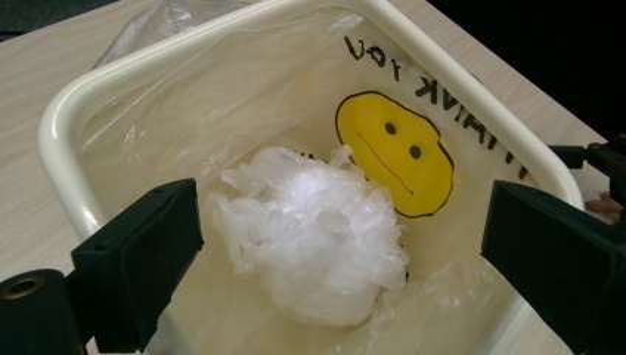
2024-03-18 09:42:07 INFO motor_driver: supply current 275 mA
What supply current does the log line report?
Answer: The log line reports a supply current of 275 mA.
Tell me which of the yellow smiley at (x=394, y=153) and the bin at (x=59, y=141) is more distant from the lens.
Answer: yellow smiley
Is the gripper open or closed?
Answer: It is open.
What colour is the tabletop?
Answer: Light beige
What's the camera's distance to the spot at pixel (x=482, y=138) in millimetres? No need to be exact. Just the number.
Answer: 151
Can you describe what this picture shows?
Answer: A gripper with two dark jaws is held over a pale bin lined with a clear printed plastic bag, with a crumpled ball of translucent white plastic inside.
